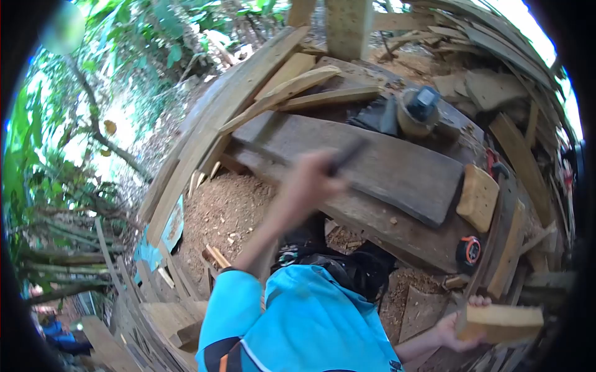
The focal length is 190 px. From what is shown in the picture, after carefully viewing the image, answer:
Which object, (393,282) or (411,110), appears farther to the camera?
(393,282)

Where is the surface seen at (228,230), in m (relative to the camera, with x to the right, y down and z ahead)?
(-0.466, 0.282, 1.256)

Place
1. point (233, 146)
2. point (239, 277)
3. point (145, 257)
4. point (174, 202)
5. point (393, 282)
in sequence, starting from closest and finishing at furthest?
1. point (239, 277)
2. point (174, 202)
3. point (233, 146)
4. point (393, 282)
5. point (145, 257)

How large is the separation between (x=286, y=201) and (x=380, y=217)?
0.215 metres

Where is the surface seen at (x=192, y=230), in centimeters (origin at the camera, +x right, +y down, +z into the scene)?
(-82.9, 32.8, 135.3)

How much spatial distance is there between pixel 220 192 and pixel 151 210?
3.172ft

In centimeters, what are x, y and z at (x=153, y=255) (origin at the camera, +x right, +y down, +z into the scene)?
(-159.7, 73.7, 160.7)

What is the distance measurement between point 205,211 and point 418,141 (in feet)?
4.705

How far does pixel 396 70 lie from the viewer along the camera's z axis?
1465mm

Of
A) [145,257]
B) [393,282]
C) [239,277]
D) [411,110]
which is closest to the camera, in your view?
[239,277]

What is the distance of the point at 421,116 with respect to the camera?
308 millimetres

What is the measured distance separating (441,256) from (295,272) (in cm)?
33.9

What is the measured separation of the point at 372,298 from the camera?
46.3 cm

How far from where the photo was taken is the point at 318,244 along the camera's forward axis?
51.9 cm

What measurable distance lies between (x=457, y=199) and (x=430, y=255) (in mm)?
144

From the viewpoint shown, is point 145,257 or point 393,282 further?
point 145,257

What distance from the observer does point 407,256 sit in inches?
15.95

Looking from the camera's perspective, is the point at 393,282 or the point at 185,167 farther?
the point at 393,282

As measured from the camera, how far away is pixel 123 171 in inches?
225.50

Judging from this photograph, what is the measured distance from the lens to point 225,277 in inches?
10.48

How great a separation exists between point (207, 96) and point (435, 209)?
0.701 meters

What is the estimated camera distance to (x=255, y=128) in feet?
1.427

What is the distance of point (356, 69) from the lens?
0.567m
